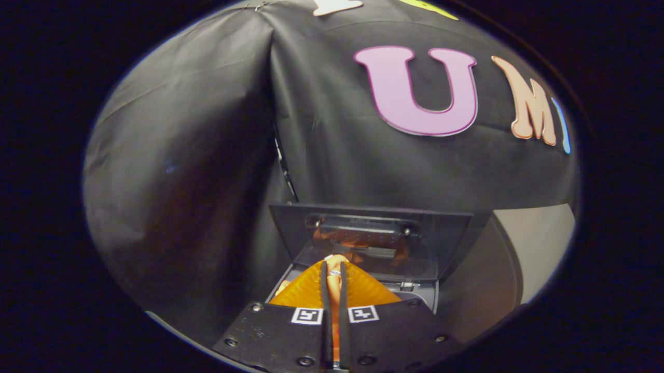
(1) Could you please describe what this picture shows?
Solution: A fisheye view shows a gripper with orange fingers in front of a dark, glossy panel, with black sheeting behind it decorated with colourful letters.
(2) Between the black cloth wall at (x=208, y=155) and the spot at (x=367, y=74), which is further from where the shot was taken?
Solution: The spot at (x=367, y=74)
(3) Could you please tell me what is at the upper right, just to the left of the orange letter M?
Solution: A purple letter U
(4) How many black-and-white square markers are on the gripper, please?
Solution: There are two square markers on the gripper.
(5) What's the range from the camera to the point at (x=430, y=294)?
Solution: 26.3 centimetres
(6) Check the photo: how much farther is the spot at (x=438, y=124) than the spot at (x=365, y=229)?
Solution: 8.1 centimetres
